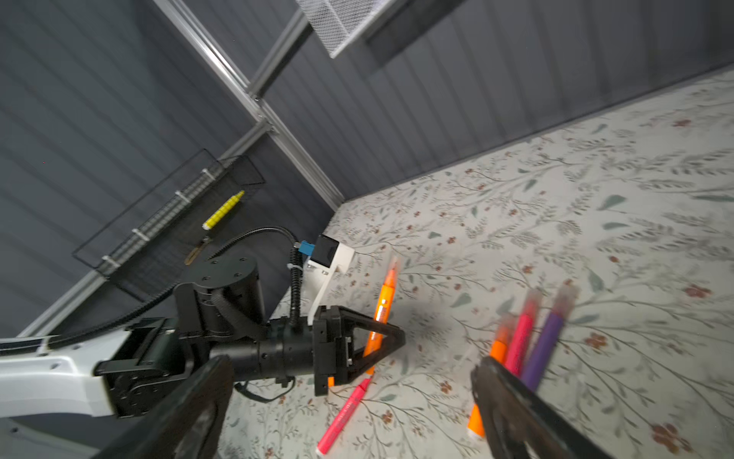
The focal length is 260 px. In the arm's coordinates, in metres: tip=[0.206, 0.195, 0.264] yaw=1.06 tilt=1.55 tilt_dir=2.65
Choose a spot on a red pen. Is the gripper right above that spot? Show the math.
Red pen: pixel (523, 330)
Spot straight below the gripper: below the picture
Error right in the picture ≈ 0.066 m
Error up in the picture ≈ 0.140 m
Picture right, in the arm's axes = (cos(yaw), sin(yaw)) = (cos(1.06), sin(1.06)) = (0.489, 0.872)
Picture up, in the arm's axes = (-sin(yaw), cos(yaw)) = (-0.872, 0.489)
Move = error right × picture right + error up × picture up = 0.066 × (0.489, 0.872) + 0.140 × (-0.872, 0.489) = (-0.090, 0.126) m
Target = tip + move = (0.206, 0.195) + (-0.090, 0.126) = (0.116, 0.321) m
Distance to move = √((-0.090)² + 0.126²) = 0.155 m
Lined up (within 0.02 m)? 0.155 ≥ 0.02, so no
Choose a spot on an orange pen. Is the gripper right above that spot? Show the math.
Orange pen: pixel (472, 431)
Spot straight below the gripper: below the picture
Error right in the picture ≈ -0.028 m
Error up in the picture ≈ 0.075 m
Picture right, in the arm's axes = (cos(yaw), sin(yaw)) = (cos(1.06), sin(1.06)) = (0.489, 0.872)
Picture up, in the arm's axes = (-sin(yaw), cos(yaw)) = (-0.872, 0.489)
Move = error right × picture right + error up × picture up = -0.028 × (0.489, 0.872) + 0.075 × (-0.872, 0.489) = (-0.079, 0.012) m
Target = tip + move = (0.206, 0.195) + (-0.079, 0.012) = (0.127, 0.207) m
Distance to move = √((-0.079)² + 0.012²) = 0.080 m
Lined up (within 0.02 m)? 0.080 ≥ 0.02, so no
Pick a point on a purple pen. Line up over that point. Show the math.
Purple pen: pixel (533, 370)
Spot straight below the gripper: below the picture
Error right in the picture ≈ 0.052 m
Error up in the picture ≈ 0.103 m
Picture right, in the arm's axes = (cos(yaw), sin(yaw)) = (cos(1.06), sin(1.06)) = (0.489, 0.872)
Picture up, in the arm's axes = (-sin(yaw), cos(yaw)) = (-0.872, 0.489)
Move = error right × picture right + error up × picture up = 0.052 × (0.489, 0.872) + 0.103 × (-0.872, 0.489) = (-0.064, 0.096) m
Target = tip + move = (0.206, 0.195) + (-0.064, 0.096) = (0.142, 0.291) m
Distance to move = √((-0.064)² + 0.096²) = 0.115 m
Already lined up (within 0.02 m)? 0.115 ≥ 0.02, so no
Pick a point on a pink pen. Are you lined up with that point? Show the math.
Pink pen: pixel (350, 407)
Spot straight below the gripper: below the picture
Error right in the picture ≈ -0.188 m
Error up in the picture ≈ 0.151 m
Picture right, in the arm's axes = (cos(yaw), sin(yaw)) = (cos(1.06), sin(1.06)) = (0.489, 0.872)
Picture up, in the arm's axes = (-sin(yaw), cos(yaw)) = (-0.872, 0.489)
Move = error right × picture right + error up × picture up = -0.188 × (0.489, 0.872) + 0.151 × (-0.872, 0.489) = (-0.224, -0.090) m
Target = tip + move = (0.206, 0.195) + (-0.224, -0.090) = (-0.018, 0.105) m
Distance to move = √((-0.224)² + (-0.090)²) = 0.241 m
Lined up (within 0.02 m)? 0.241 ≥ 0.02, so no
